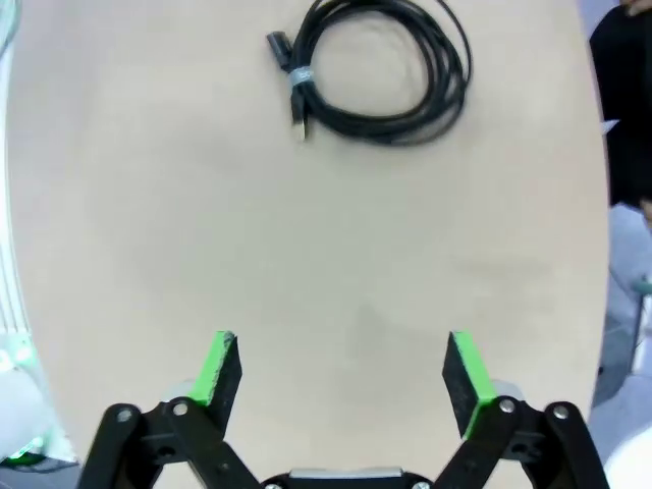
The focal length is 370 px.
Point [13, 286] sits 43 cm from the camera.
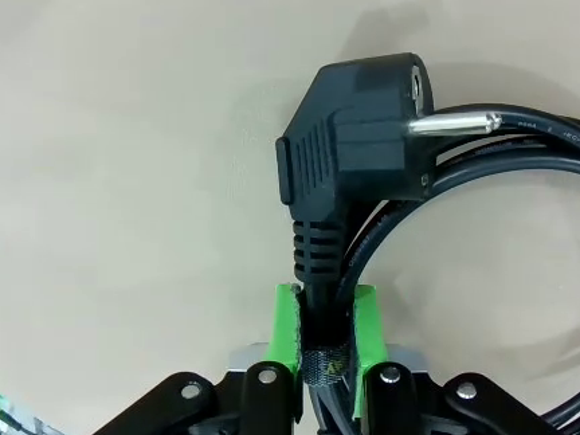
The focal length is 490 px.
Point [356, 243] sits 14 cm from the camera.
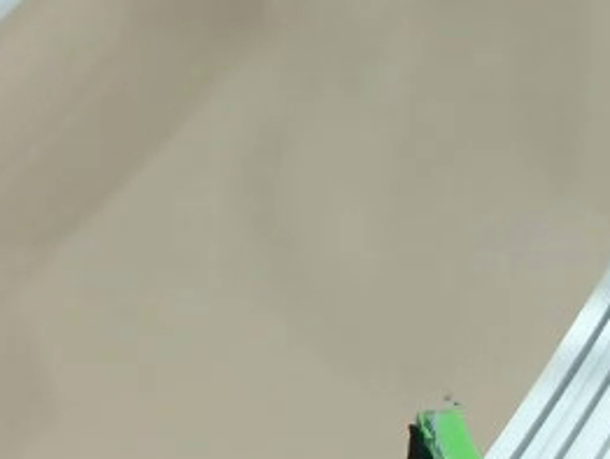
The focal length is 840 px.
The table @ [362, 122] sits 46 cm from the camera.
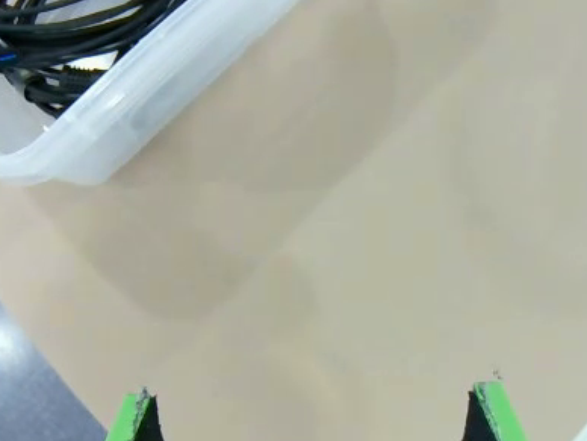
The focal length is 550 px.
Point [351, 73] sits 36 cm from the camera.
